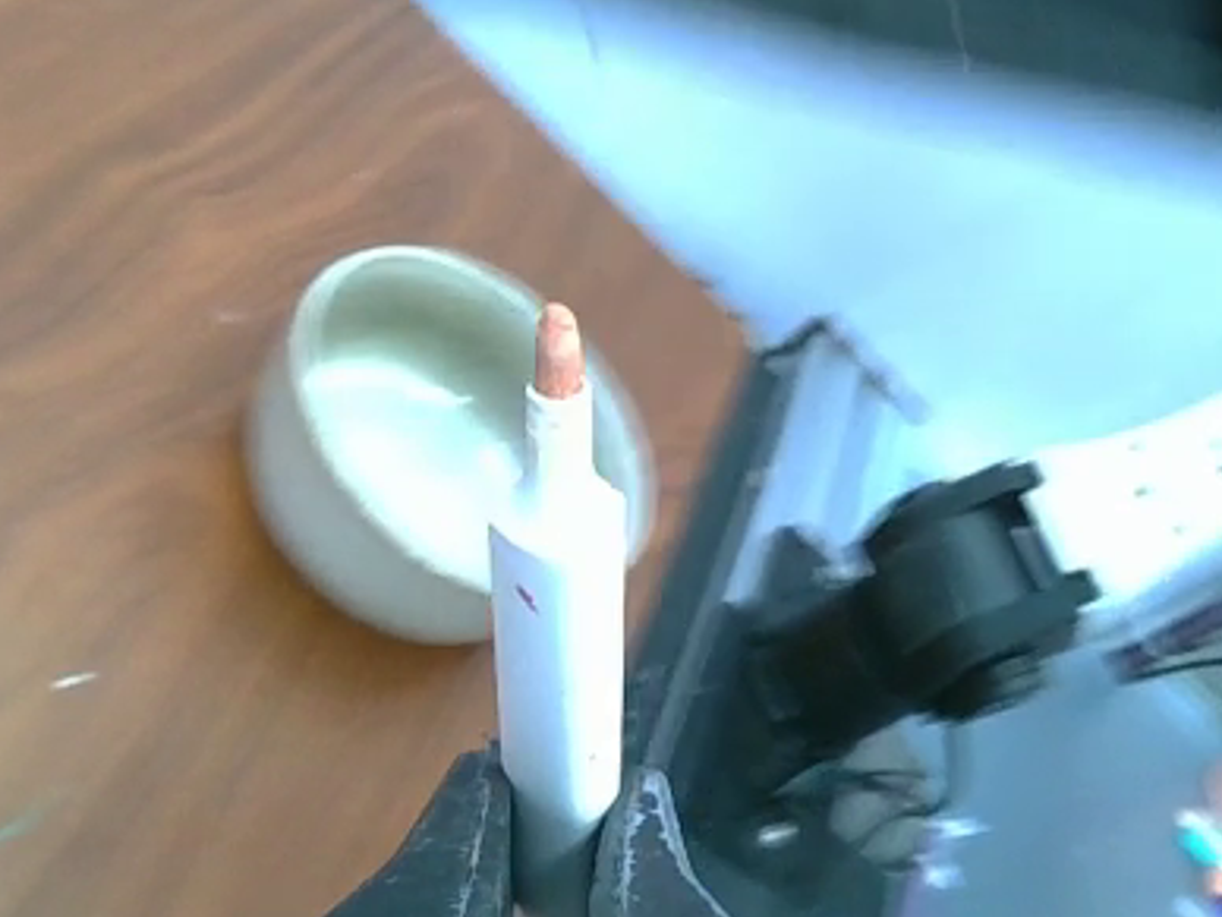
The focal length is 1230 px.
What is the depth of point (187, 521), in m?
0.40
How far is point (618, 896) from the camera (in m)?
0.10
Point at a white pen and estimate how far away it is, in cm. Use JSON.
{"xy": [559, 530], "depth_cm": 10.9}
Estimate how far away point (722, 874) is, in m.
0.48
